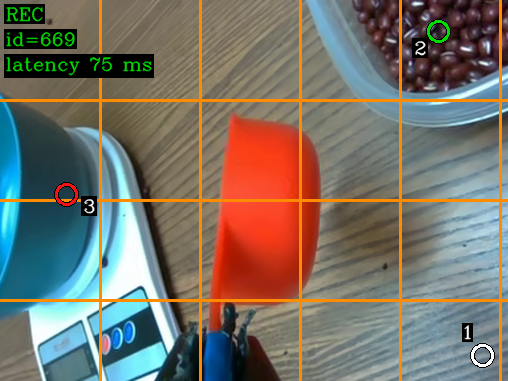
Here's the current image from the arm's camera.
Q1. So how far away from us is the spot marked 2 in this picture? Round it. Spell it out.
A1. eighteen centimetres

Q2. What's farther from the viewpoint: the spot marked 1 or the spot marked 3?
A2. the spot marked 3

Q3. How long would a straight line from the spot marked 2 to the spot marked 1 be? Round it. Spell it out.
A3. fourteen centimetres

